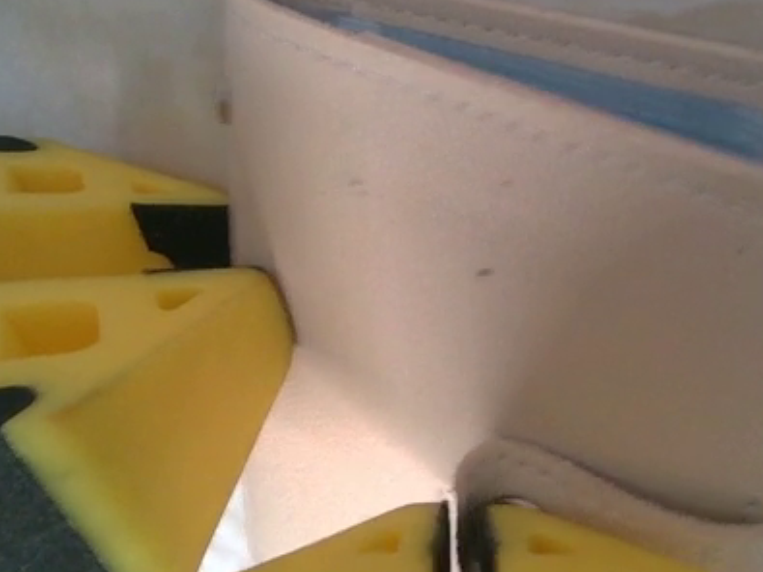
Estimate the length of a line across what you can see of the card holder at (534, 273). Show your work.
True span ≈ 5.7 cm
Edges: (465, 491), (609, 26)
Span in pixels = √((609 - 465)² + (491 - 26)²) = 487 px
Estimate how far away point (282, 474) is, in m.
0.125
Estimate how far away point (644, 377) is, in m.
0.080
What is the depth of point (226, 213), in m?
0.116
